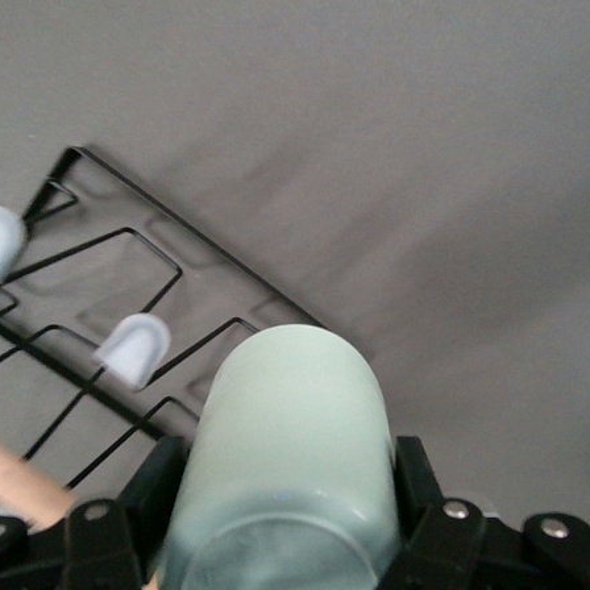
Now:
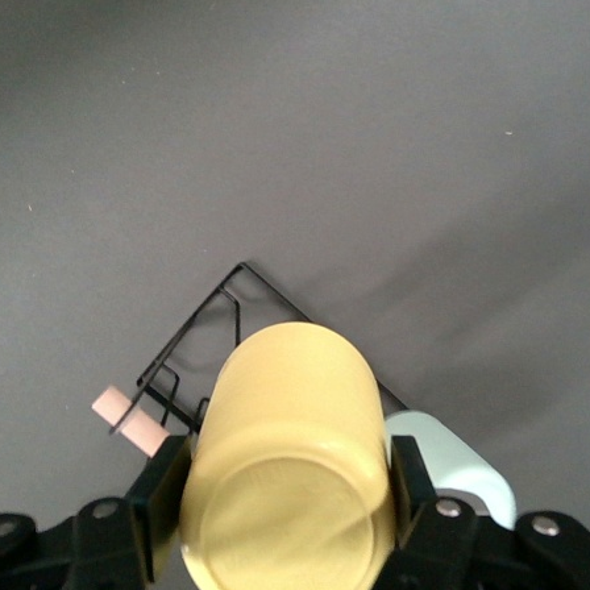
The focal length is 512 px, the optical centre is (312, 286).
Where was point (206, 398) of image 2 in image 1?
[57, 326]
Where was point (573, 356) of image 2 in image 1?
[535, 238]
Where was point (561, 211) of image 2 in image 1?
[498, 38]
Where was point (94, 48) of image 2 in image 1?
out of view
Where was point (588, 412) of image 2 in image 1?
[562, 313]
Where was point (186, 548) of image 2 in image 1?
moved
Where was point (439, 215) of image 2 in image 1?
[329, 60]
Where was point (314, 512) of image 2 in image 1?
out of view
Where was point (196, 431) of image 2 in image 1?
[59, 371]
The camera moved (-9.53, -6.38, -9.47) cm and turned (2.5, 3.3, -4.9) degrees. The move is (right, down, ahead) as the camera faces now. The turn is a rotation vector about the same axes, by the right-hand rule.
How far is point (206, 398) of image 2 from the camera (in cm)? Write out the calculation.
Same point in image 1: (57, 326)
Lens distortion: small
With the camera's turn undone = (57, 326) rotated by (-2.5, -3.3, 4.9) degrees = (15, 326)
Shift in x = 15 - 206 = -191 px
Pixels from centre = 15 - 312 = -297 px
Depth = (focal length × move right - pixels from centre × move ahead) / shift = (512 × (-9.53) - (-297) × (-9.47)) / (-191) = (-4879.36 - 2812.59) / (-191) = -7691.95 / (-191) = 40.3 cm
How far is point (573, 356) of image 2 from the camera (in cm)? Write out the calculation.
Same point in image 1: (535, 238)
Lens distortion: small
With the camera's turn undone = (535, 238) rotated by (-2.5, -3.3, 4.9) degrees = (503, 279)
Shift in y = 279 - 356 = -77 px
Pixels from centre = 279 - 286 = -7 px
Depth = (focal length × move down - pixels from centre × move ahead) / shift = (512 × (-6.38) - (-7) × (-9.47)) / (-77) = (-3266.56 - 66.29) / (-77) = -3332.85 / (-77) = 43.3 cm
